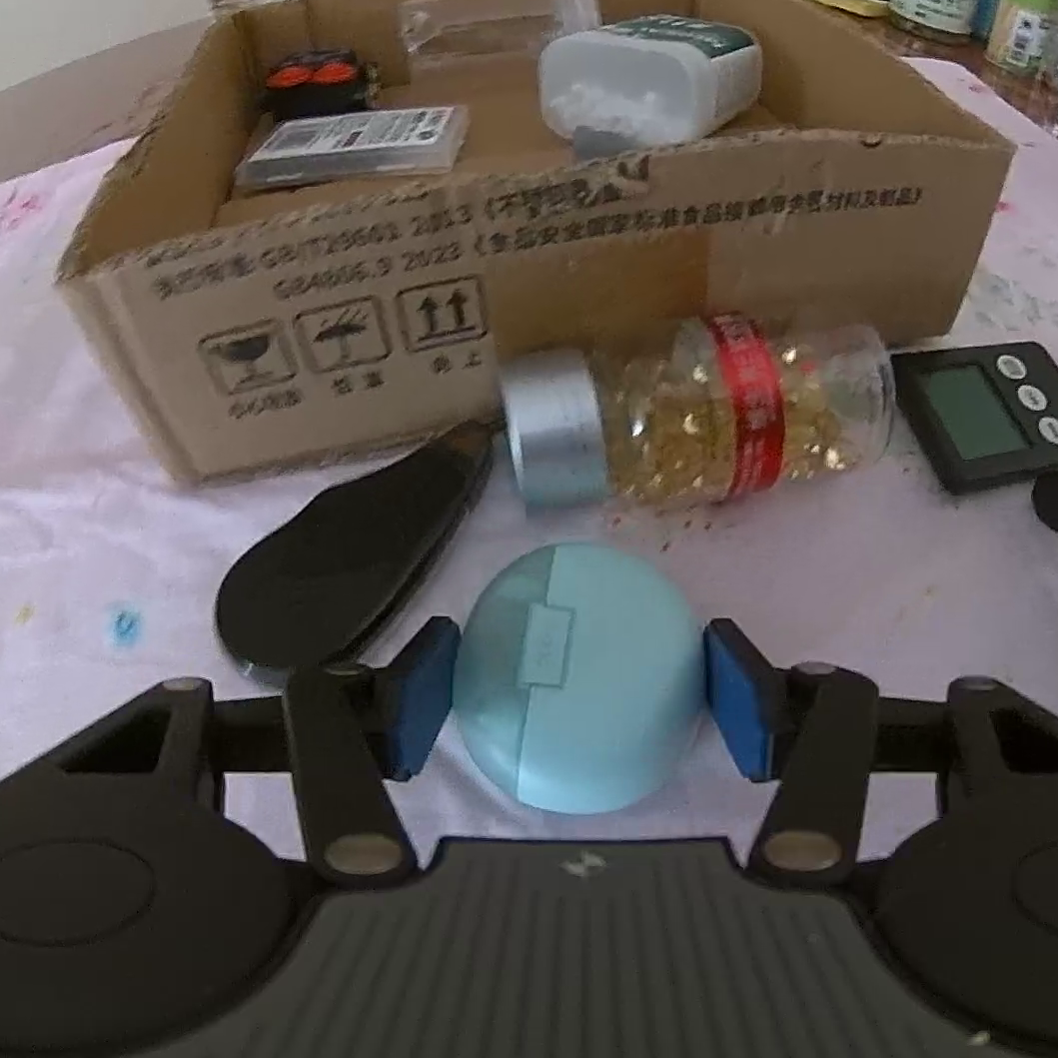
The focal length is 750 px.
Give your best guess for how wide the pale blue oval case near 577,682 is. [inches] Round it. about 2 inches
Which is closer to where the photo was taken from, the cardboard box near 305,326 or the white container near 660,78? the cardboard box
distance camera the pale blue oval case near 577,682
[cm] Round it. about 13 centimeters
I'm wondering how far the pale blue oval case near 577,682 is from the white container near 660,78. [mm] about 211 millimeters
